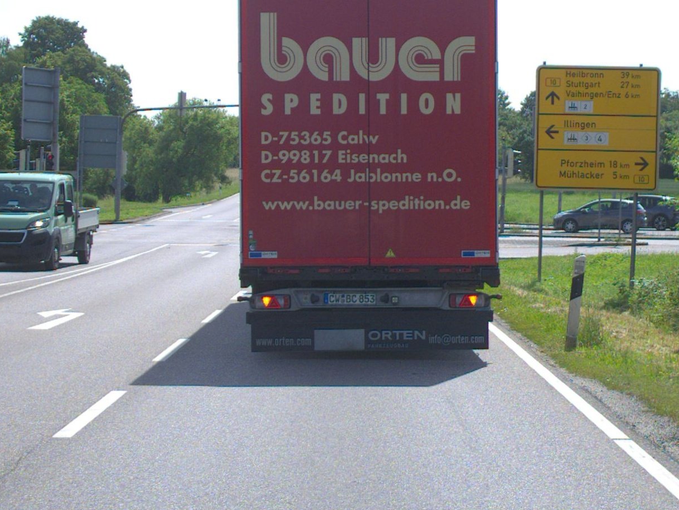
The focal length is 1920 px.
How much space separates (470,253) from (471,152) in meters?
0.97

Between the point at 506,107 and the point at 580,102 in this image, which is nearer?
the point at 506,107

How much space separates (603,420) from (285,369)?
4.92 meters

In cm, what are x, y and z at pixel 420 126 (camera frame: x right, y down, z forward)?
(78, -123, 1849)

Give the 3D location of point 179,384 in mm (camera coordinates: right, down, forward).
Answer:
(-1370, 1094, 16430)

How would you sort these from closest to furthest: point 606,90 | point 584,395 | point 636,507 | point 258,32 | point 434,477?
point 636,507, point 434,477, point 584,395, point 258,32, point 606,90

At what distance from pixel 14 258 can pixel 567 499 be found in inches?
1346

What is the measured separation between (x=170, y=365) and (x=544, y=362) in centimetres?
365

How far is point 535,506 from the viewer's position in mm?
9762

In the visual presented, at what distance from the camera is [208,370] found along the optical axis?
17.8 metres

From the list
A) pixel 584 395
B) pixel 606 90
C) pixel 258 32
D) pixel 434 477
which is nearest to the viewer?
pixel 434 477

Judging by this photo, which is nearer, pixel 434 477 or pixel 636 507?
pixel 636 507

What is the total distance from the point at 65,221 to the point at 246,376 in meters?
26.4

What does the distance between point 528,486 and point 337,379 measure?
21.4 ft

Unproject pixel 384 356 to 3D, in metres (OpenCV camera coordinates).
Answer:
(0.46, 1.01, 19.28)

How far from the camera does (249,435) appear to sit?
507 inches

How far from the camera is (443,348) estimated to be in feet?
61.1

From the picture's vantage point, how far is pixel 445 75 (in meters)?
18.5

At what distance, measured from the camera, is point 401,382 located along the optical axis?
1667cm

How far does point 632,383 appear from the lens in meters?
16.8

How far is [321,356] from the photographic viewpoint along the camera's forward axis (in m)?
19.2

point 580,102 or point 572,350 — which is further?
point 580,102

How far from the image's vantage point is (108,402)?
14841mm
